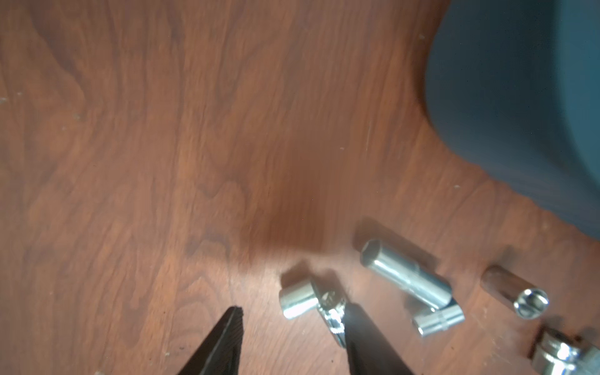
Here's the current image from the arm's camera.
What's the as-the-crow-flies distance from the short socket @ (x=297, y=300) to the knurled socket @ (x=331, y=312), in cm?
About 2.0 centimetres.
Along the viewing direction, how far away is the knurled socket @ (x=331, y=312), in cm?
Close to 11.3 centimetres.
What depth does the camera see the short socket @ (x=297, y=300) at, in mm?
It's about 111 millimetres away.
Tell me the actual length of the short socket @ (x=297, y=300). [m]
Roughly 0.021 metres at its longest.
